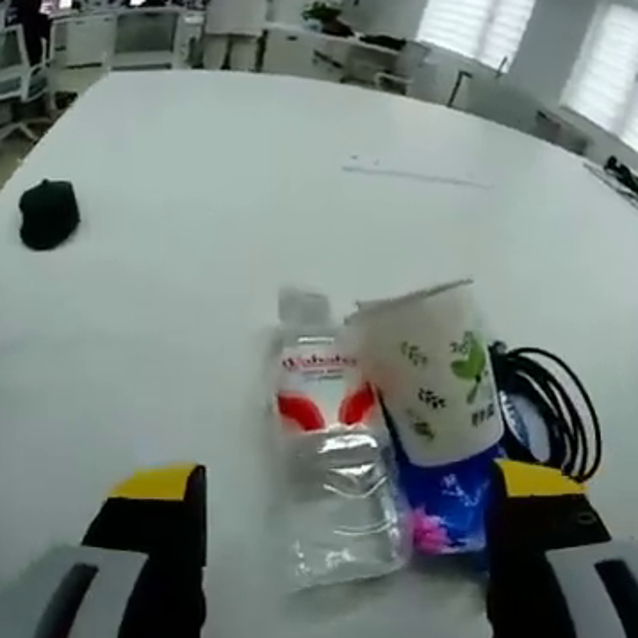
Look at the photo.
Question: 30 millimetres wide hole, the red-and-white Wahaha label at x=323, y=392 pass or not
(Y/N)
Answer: N

